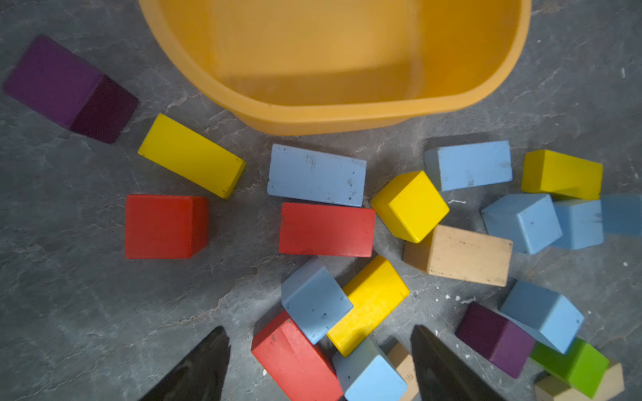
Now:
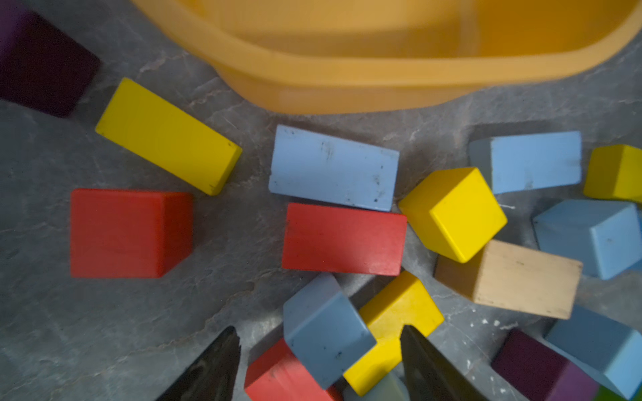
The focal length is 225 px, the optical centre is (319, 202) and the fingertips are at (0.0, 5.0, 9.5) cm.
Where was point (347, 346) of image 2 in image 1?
[330, 309]
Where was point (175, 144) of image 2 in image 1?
[197, 160]
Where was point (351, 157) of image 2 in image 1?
[330, 166]
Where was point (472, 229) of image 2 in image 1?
[422, 217]
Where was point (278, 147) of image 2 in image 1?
[273, 160]
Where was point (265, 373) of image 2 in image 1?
[268, 337]
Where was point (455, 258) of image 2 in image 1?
[412, 240]
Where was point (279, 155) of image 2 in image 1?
[274, 166]
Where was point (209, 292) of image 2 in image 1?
[222, 276]
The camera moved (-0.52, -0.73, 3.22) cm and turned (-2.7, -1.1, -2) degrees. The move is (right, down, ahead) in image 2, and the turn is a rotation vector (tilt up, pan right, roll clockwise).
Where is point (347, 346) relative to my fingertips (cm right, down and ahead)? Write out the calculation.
Match in image 1: (330, 309)
Lens distortion: small
With the camera's turn undone = (330, 309) rotated by (2.7, 1.1, 2) degrees = (331, 297)
Shift in y = 297 - 346 = -49 px
Pixels from centre = 297 - 202 = 95 px
Depth = (focal length * move down - pixels from centre * move ahead) / shift = (225 * (-0.73) - 95 * 3.22) / (-49) = (-164.25 - 305.9) / (-49) = -470.15 / (-49) = 9.6 cm
Right of the camera ≈ 1.2 cm
Down from the camera ≈ 5.8 cm
From the fingertips = (right, down, depth) - fingertips = (1.2, 5.8, 9.6) - (0.0, 5.0, 9.5) = (1.2, 0.8, 0.1) cm
Between the fingers? yes
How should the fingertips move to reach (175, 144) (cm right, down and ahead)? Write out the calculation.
Match in image 1: (197, 160)
Lens distortion: small
With the camera's turn undone = (197, 160) rotated by (2.7, 1.1, 2) degrees = (203, 145)
Shift in x = 203 - 175 = 28 px
Pixels from centre = 203 - 319 = -116 px
Depth = (focal length * move right - pixels from centre * move ahead) / shift = (225 * (-0.52) - (-116) * 3.22) / 28 = (-117 - (-373.52)) / 28 = 256.52 / 28 = 9.2 cm
Right of the camera ≈ -5.9 cm
Down from the camera ≈ -2.2 cm
From the fingertips = (right, down, depth) - fingertips = (-5.9, -2.2, 9.2) - (0.0, 5.0, 9.5) = (-5.9, -7.2, -0.3) cm
Between the fingers? no
